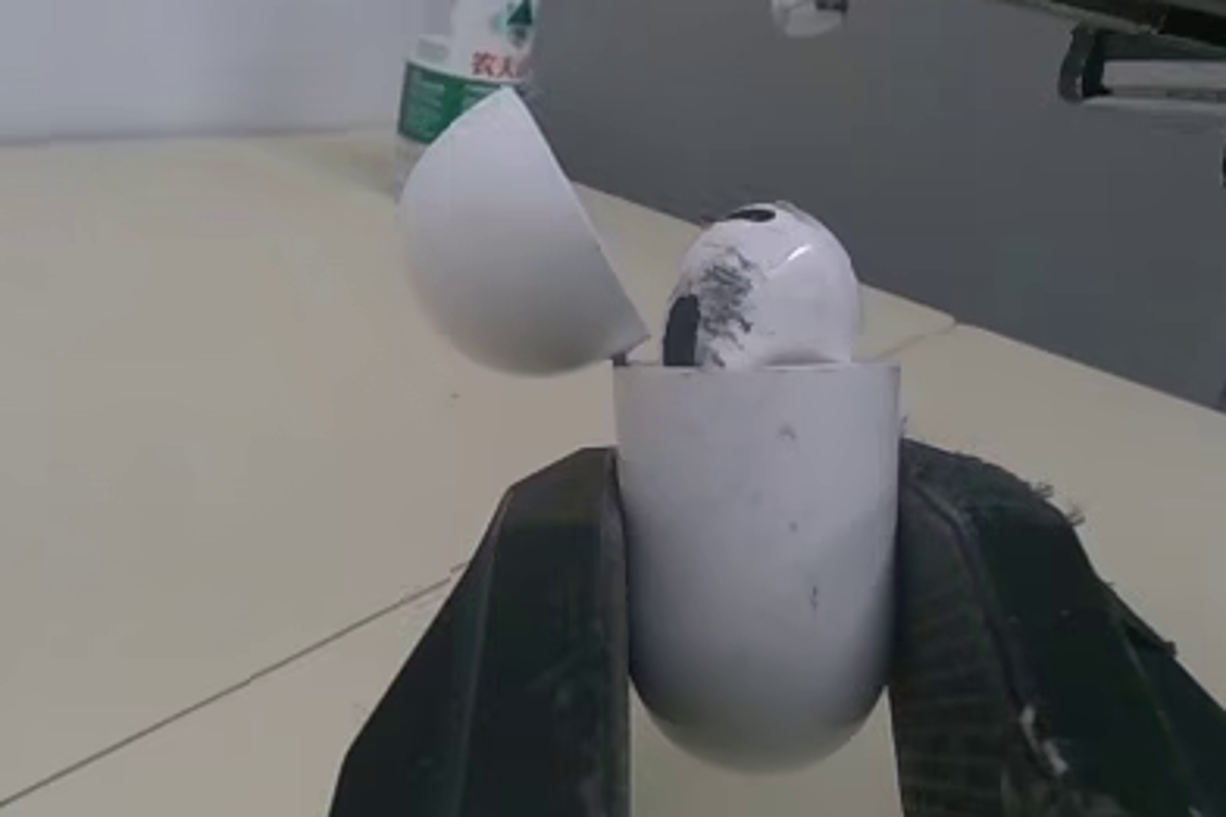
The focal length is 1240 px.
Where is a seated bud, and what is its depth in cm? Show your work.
Pixel: (758, 286)
Edges: (677, 286), (858, 286)
Size in the image = 858 - 677 = 181 px
Actual size ≈ 1.2 cm
Distance from the camera = focal length · actual size / size in the image = 1240 · 1.2 / 181 = 8.2 cm
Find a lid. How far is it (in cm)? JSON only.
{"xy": [505, 236], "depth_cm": 9.0}
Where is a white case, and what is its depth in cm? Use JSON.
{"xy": [752, 558], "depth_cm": 7.9}
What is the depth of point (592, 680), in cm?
6.6
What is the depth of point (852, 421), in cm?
8.0
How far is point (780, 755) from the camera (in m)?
0.083
